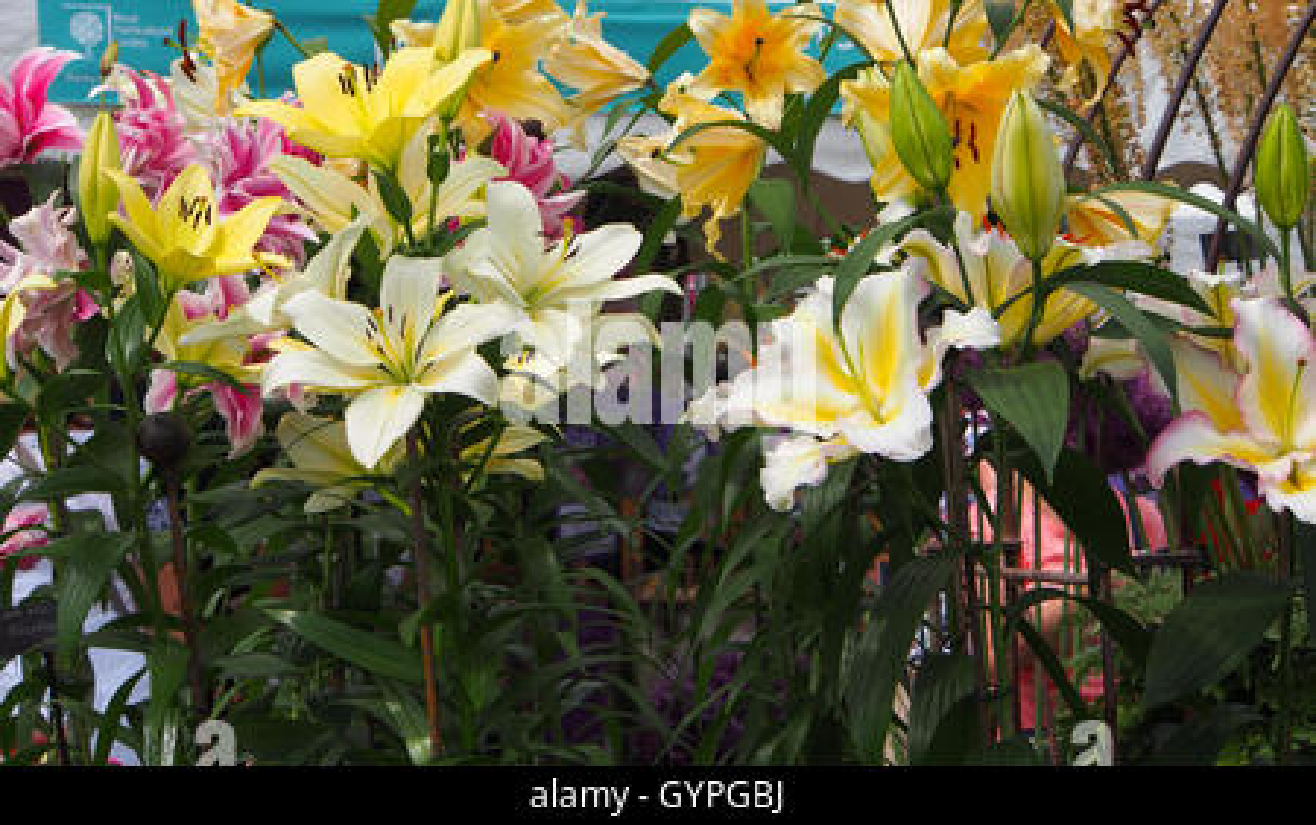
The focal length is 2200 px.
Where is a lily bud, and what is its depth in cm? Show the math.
Position in the image: (1027, 176)
Endpoints: (1019, 92), (1036, 258)
Size in the image = √((1036 - 1019)² + (258 - 92)²) = 167 px
Real size ≈ 11.4 cm
Distance from the camera = focal length × real size / size in the image = 2200 × 11.4 / 167 = 150.2 cm
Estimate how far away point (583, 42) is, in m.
1.956
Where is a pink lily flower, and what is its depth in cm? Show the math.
Position in the image: (220, 393)
Endpoints: (206, 288), (229, 454)
Size in the image = √((229 - 206)² + (454 - 288)²) = 168 px
Real size ≈ 13.2 cm
Distance from the camera = focal length × real size / size in the image = 2200 × 13.2 / 168 = 172.9 cm
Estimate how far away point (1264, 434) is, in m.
1.523
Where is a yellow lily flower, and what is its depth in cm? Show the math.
Position in the image: (846, 378)
Endpoints: (694, 422), (984, 311)
Size in the image = √((984 - 694)² + (422 - 311)²) = 311 px
Real size ≈ 21.7 cm
Distance from the camera = focal length × real size / size in the image = 2200 × 21.7 / 311 = 153.5 cm
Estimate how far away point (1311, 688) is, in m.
1.812
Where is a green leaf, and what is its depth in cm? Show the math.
Position in the image: (890, 648)
Endpoints: (855, 744), (925, 557)
Size in the image = √((925 - 855)² + (744 - 557)²) = 200 px
Real size ≈ 14.2 cm
Distance from the camera = focal length × real size / size in the image = 2200 × 14.2 / 200 = 156.2 cm
